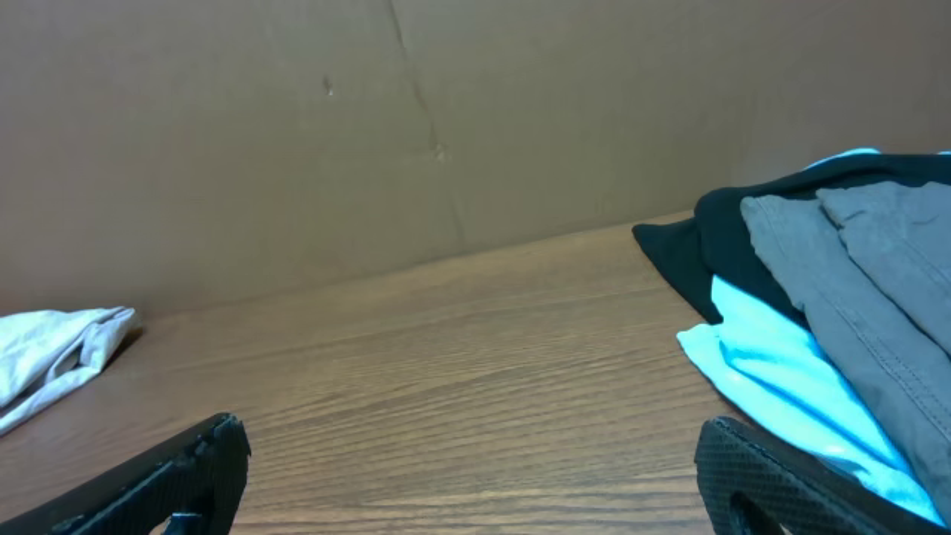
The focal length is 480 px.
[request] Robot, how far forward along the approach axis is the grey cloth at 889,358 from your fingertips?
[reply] The grey cloth at 889,358: 15.4 centimeters.
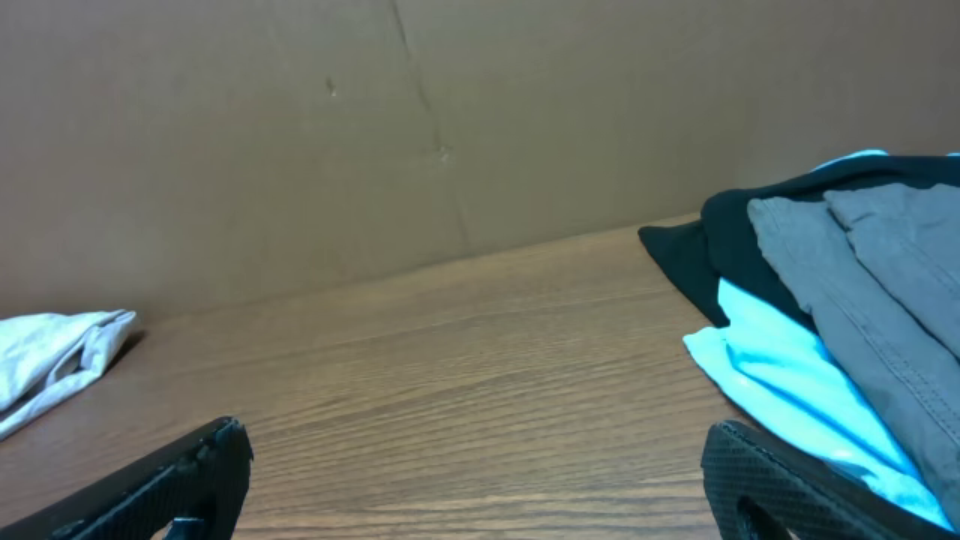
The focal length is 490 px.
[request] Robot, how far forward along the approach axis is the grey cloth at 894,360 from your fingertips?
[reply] The grey cloth at 894,360: 15.5 centimeters.
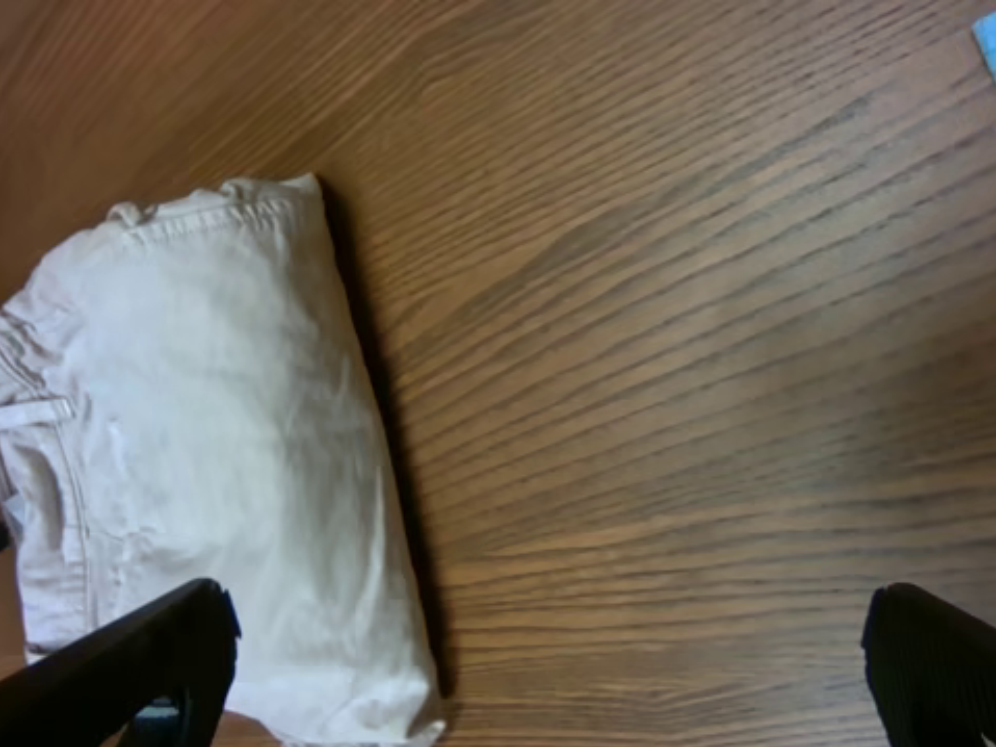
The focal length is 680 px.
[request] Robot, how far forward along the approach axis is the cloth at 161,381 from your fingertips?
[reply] The cloth at 161,381: 19.8 centimeters.
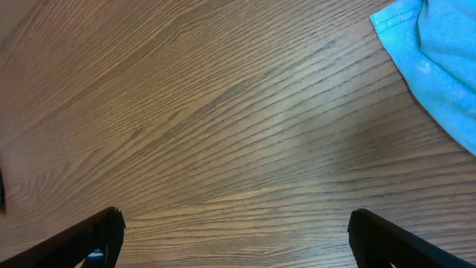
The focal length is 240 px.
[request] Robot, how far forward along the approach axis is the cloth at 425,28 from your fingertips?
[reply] The cloth at 425,28: 12.7 centimeters.
